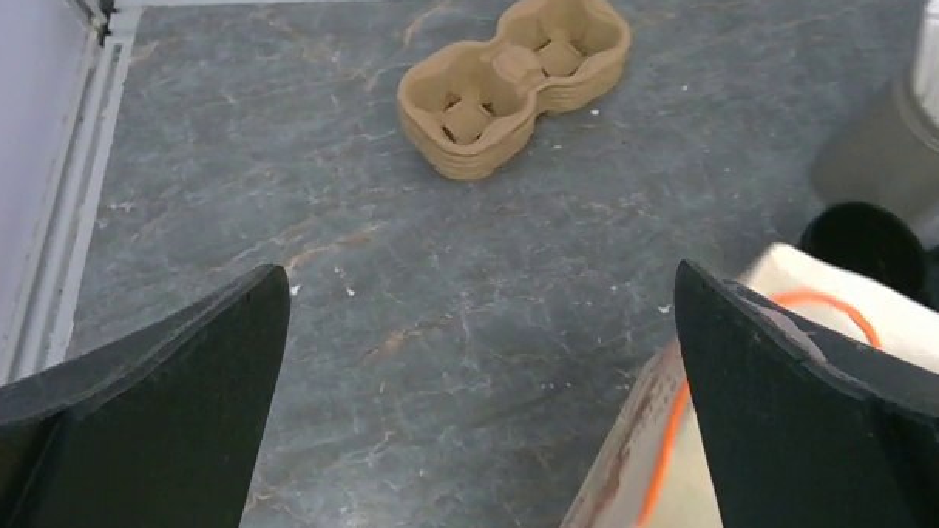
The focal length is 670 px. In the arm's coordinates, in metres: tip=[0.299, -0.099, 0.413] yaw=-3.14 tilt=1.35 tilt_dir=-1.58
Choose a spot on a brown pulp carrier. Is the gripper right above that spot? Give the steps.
Brown pulp carrier: at (518, 77)
Where the gripper would land: (470, 459)
Error right in the picture ≈ 0.038 m
Error up in the picture ≈ 0.296 m
Picture right, in the arm's axes = (cos(yaw), sin(yaw)) = (cos(-3.14), sin(-3.14)) = (-1.000, -0.002)
Picture up, in the arm's axes = (-sin(yaw), cos(yaw)) = (0.002, -1.000)
Move = error right * picture right + error up * picture up = 0.038 * (-1.000, -0.002) + 0.296 * (0.002, -1.000) = (-0.037, -0.296) m
New position = tip + move = (0.299, -0.099) + (-0.037, -0.296) = (0.262, -0.395) m
Length of the move = sqrt((-0.037)^2 + (-0.296)^2) = 0.298 m
Lined up (within 0.02 m)? 0.298 >= 0.02, so no
